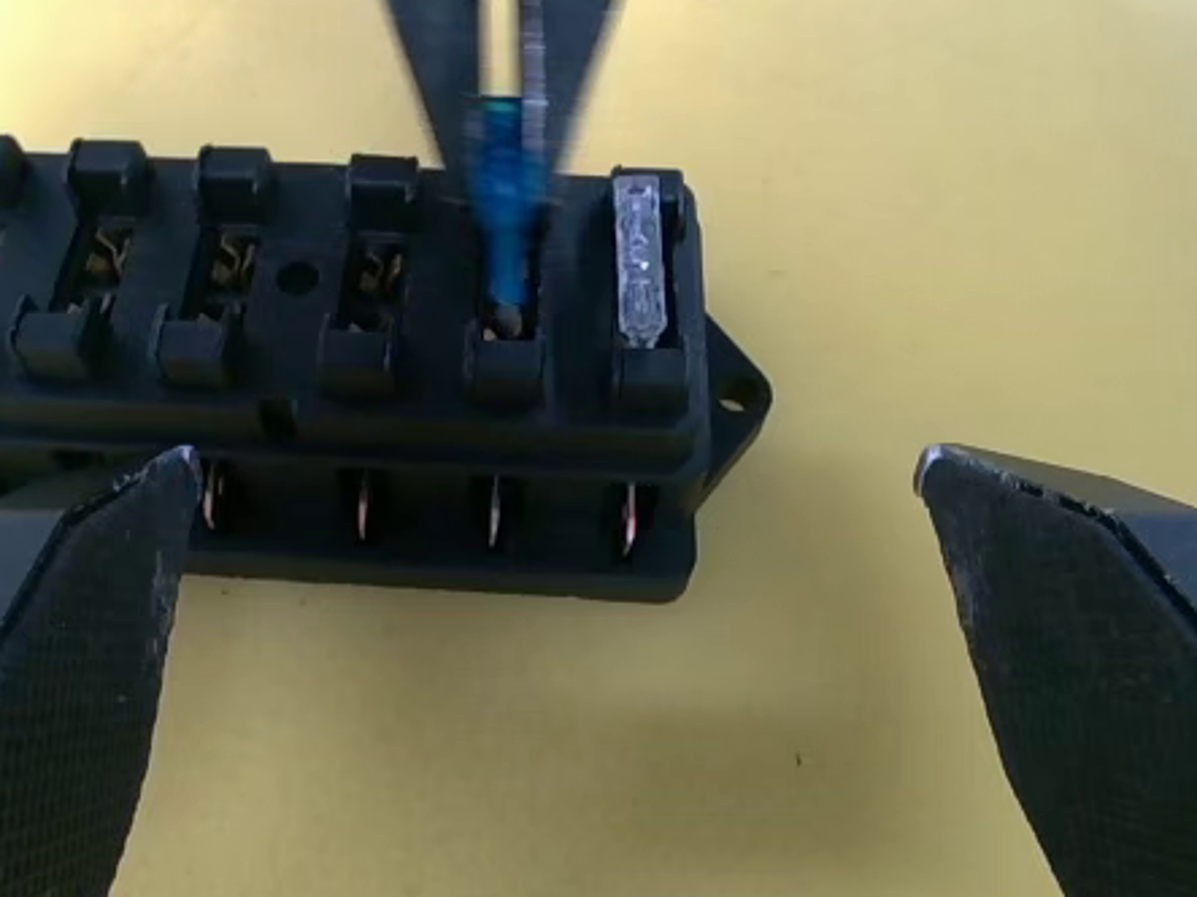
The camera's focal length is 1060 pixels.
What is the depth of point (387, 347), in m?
0.10
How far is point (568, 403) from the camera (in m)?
0.10
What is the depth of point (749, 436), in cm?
12.1
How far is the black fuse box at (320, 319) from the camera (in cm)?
12.1
